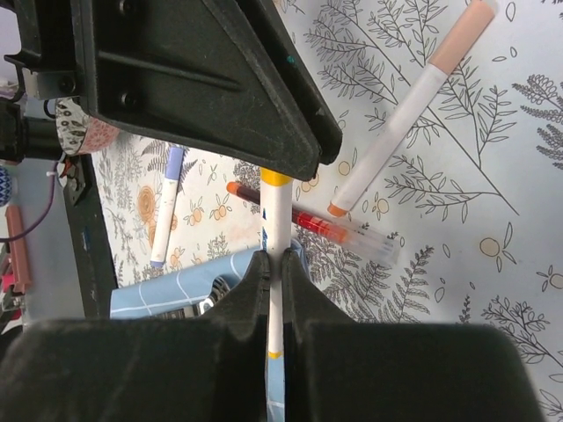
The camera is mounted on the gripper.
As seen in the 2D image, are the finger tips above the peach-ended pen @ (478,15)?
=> nope
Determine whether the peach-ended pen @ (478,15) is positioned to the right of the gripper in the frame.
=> yep
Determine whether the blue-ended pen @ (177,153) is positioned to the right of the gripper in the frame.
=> nope
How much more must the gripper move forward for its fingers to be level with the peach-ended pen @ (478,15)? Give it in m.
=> 0.09m
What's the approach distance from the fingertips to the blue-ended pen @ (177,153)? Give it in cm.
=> 17cm
